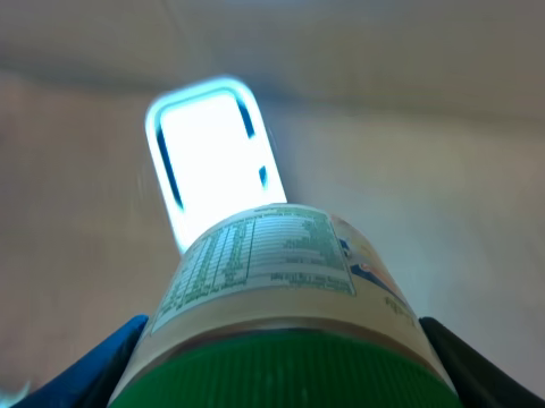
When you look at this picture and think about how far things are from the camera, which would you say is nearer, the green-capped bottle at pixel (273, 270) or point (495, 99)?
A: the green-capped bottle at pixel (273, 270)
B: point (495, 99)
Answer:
A
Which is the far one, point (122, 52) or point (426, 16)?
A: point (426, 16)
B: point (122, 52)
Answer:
B
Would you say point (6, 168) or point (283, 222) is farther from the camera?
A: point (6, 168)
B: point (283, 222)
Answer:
A
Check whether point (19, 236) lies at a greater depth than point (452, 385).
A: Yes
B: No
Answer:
A
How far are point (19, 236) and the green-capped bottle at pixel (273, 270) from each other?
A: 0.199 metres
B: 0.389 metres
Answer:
B
